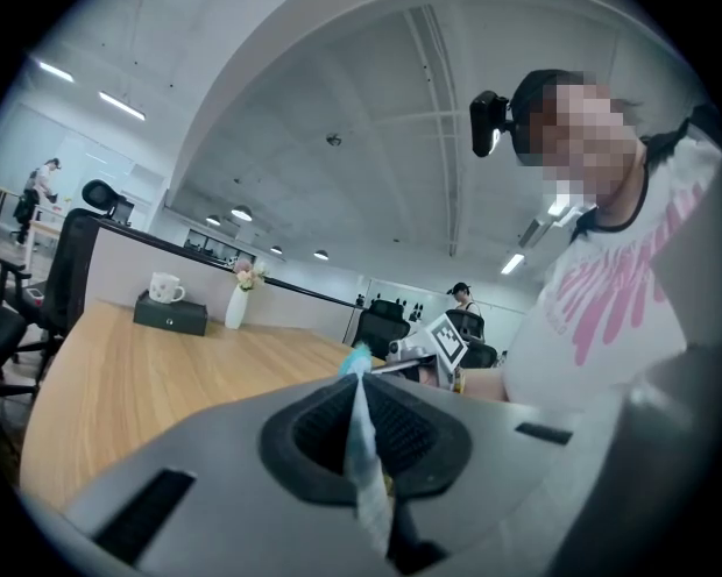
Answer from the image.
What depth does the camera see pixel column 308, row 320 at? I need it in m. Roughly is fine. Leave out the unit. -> 1.18
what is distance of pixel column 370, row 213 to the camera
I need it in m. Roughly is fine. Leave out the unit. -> 4.13
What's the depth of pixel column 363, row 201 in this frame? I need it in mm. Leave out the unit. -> 3765
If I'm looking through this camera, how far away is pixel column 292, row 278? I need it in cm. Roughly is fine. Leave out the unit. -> 545
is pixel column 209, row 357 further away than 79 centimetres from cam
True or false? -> false
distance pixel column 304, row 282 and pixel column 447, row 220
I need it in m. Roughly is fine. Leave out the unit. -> 4.35
